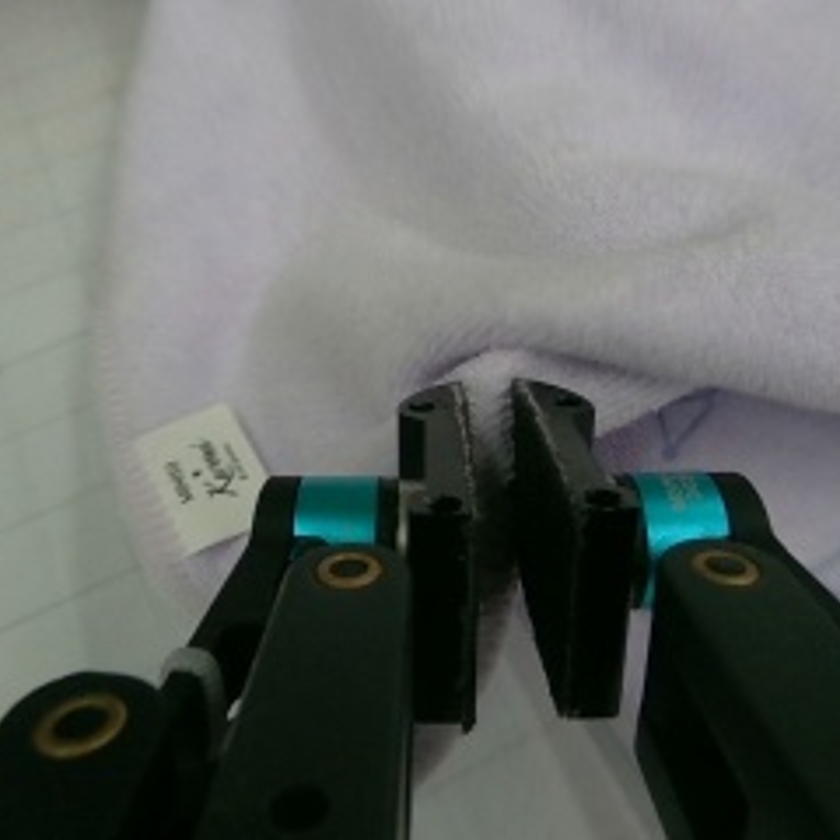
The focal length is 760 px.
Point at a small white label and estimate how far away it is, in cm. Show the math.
Pixel: (201, 474)
Edges: (162, 498), (254, 455)
Size in pixels = sqrt((254 - 162)^2 + (498 - 455)^2) = 102 px
True size: about 1.7 cm
Depth = focal length * true size / size in pixels = 760 * 1.7 / 102 = 12.7 cm
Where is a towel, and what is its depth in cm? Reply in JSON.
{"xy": [719, 173], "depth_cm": 16.2}
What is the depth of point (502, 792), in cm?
11.8
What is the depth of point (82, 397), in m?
0.159
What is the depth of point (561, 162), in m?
0.161
